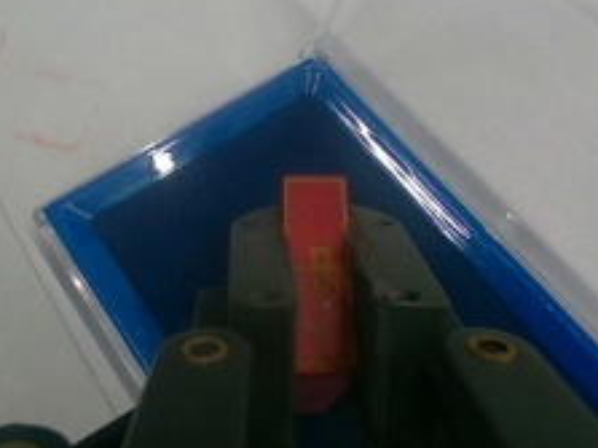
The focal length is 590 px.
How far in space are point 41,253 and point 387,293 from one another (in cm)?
10.1

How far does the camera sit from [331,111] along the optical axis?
152mm

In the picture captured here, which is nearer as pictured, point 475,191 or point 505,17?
point 475,191

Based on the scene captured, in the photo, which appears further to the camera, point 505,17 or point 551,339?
point 505,17

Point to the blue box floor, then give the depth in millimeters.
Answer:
[132,178], 138 millimeters

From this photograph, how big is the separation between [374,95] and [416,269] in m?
0.101

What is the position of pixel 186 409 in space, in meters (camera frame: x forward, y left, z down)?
(0.060, 0.012, 0.019)

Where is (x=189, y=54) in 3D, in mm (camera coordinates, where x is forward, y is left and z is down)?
(176, 34, -52)

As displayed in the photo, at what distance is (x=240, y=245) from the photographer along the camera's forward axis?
0.307 ft

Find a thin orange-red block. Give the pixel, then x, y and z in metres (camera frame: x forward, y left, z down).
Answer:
[317,293], at (0.093, -0.003, 0.011)

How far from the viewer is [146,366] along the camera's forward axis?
0.389 ft

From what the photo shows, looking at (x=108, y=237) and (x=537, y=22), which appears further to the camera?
(x=537, y=22)

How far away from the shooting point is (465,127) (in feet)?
0.569

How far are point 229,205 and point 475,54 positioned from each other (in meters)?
0.099

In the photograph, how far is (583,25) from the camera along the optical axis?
0.643 ft

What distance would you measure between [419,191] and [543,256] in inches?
1.62

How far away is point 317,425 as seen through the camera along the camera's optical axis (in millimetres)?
104

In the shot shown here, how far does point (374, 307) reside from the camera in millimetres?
79

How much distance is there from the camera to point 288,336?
0.078 m
